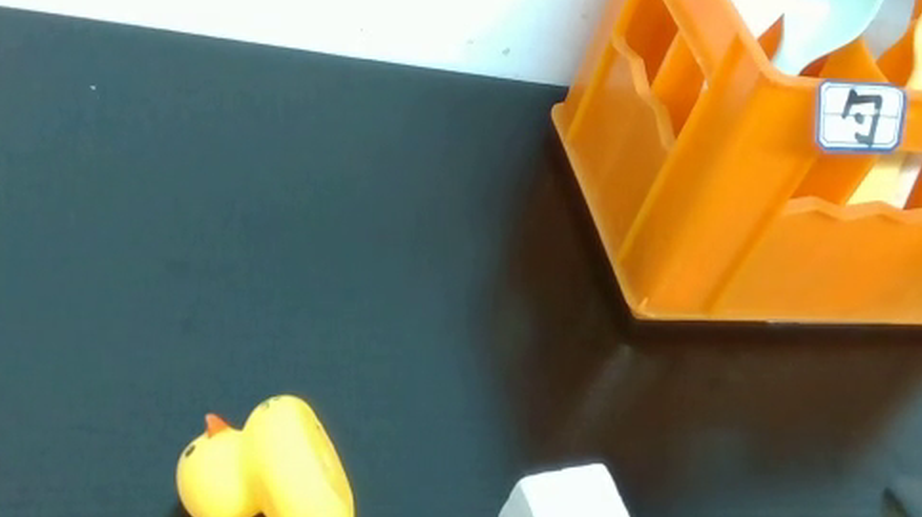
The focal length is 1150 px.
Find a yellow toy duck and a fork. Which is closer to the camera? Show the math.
Yellow toy duck: at (277, 468), depth ≈ 34.3 cm
Fork: at (892, 20), depth ≈ 46.9 cm
Comparison: 34.3 < 46.9
Answer: yellow toy duck
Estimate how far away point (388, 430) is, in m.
0.414
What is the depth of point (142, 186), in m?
0.458
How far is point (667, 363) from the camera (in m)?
0.486
